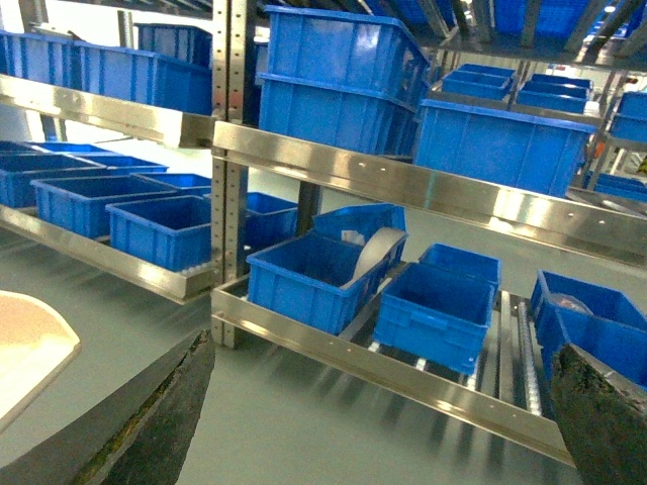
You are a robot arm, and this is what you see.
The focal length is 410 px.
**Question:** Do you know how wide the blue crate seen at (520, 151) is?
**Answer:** Approximately 0.153 meters

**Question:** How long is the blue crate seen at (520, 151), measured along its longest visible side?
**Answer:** Approximately 0.336 meters

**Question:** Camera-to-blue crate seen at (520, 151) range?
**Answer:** Approximately 0.891 meters

